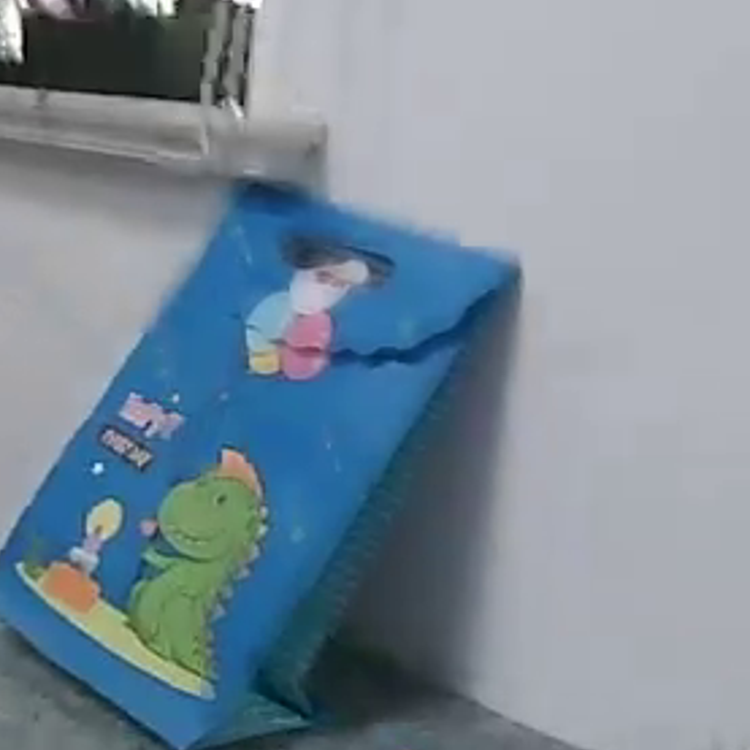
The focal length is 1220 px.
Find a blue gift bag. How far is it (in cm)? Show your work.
Location: (182, 561)
Opposite edges: (109, 697), (423, 235)
Size in the image = √((423 - 109)² + (697 - 235)²) = 559 px
Physical size ≈ 27.4 cm
Distance from the camera = focal length · physical size / size in the image = 1220 · 27.4 / 559 = 59.8 cm
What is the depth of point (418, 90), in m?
0.627
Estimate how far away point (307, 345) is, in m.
0.626
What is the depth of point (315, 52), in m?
0.671
